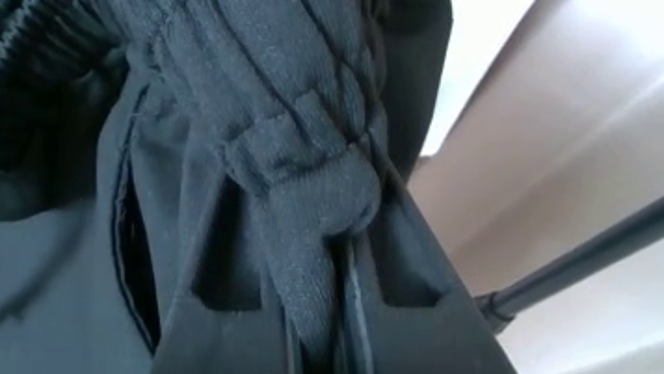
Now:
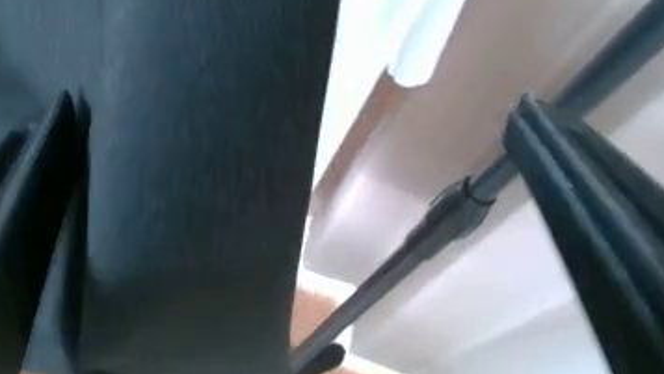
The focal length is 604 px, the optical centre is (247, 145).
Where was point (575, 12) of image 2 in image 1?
[571, 131]
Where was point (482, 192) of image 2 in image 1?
[506, 309]
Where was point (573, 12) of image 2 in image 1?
[569, 131]
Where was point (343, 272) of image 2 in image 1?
hidden
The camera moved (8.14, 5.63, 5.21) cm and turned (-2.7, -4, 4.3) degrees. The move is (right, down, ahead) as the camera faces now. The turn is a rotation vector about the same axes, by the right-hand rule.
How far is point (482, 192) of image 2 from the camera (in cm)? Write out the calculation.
Match in image 1: (506, 309)
Lens distortion: small
With the camera's turn undone = (506, 309) rotated by (2.7, 4, -4.3) degrees = (565, 262)
Disparity in x = 565 − 482 = 83 px
Pixels from centre = 565 − 247 = 318 px
Depth = (focal length × move right − pixels from centre × move ahead) ÷ disparity = (604 × 8.14 − 318 × 5.21) ÷ 83 = (4916.56 − 1656.78) ÷ 83 = 3259.78 ÷ 83 = 39.3 cm
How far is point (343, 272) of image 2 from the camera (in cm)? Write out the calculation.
Match in image 1: hidden, so can't triangulate
Depth ≈ 124.8 cm
